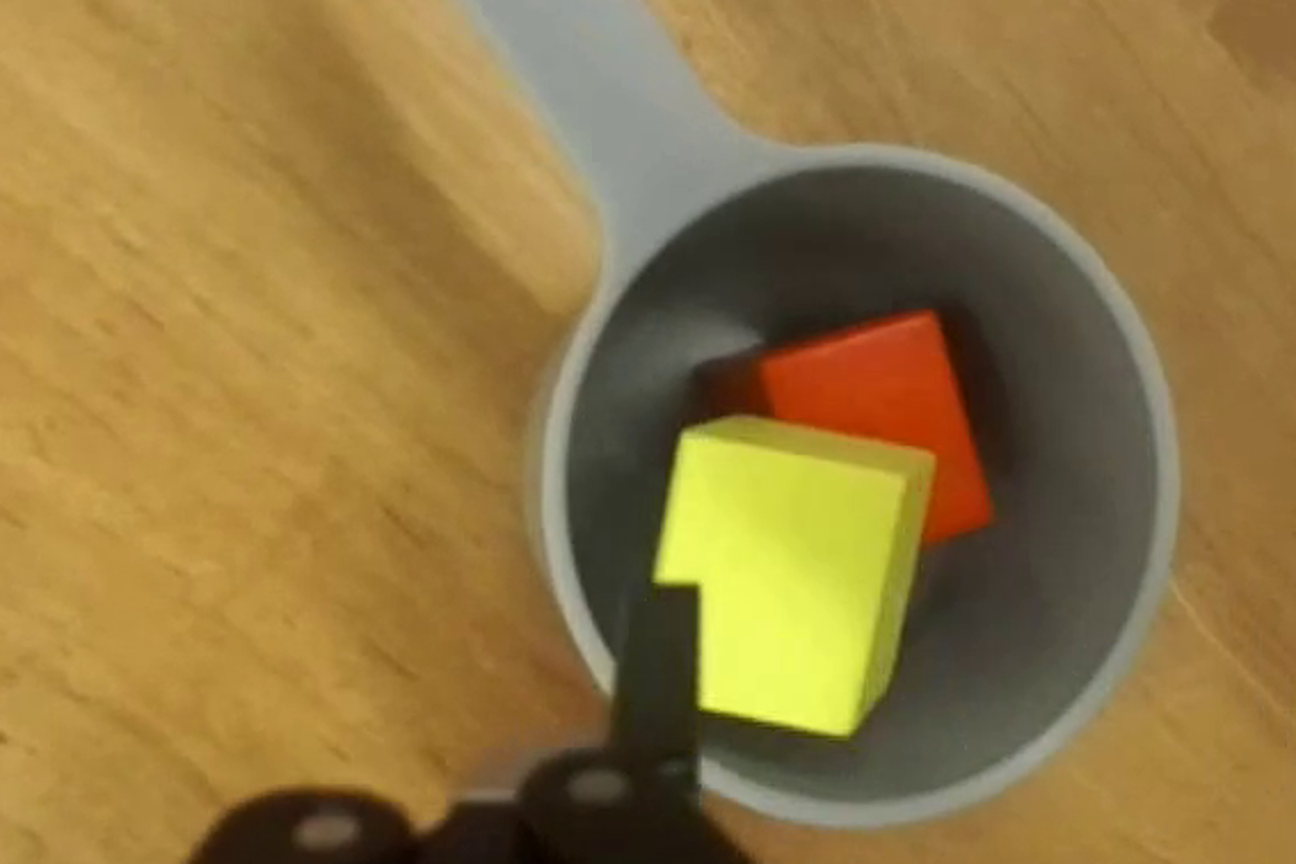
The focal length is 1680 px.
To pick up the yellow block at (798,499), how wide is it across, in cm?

About 3.3 cm across.

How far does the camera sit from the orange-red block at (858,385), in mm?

Maybe 239 mm.

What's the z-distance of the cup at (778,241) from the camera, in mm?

Somewhere near 239 mm.

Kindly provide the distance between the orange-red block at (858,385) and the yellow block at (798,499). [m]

The distance is about 0.027 m.

